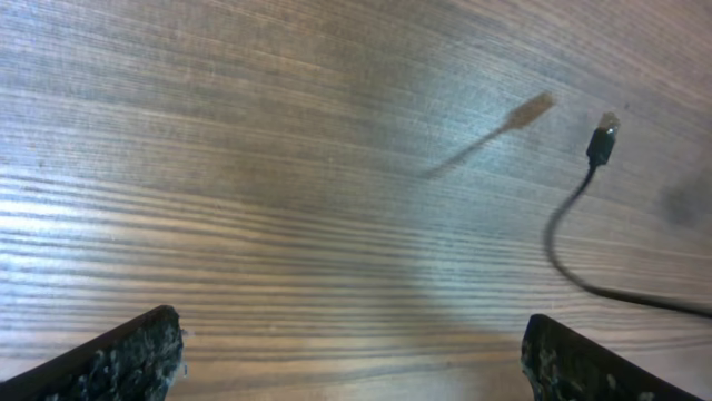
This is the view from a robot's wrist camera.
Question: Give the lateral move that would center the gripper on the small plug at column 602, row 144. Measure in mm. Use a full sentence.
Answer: The TCP must translate sideways to align with the small plug at column 602, row 144, by 175 mm to the right.

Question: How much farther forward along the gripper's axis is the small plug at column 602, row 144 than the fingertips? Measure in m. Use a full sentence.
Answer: Along where the gripper points, the separation between its tips and the small plug at column 602, row 144 is 0.176 m.

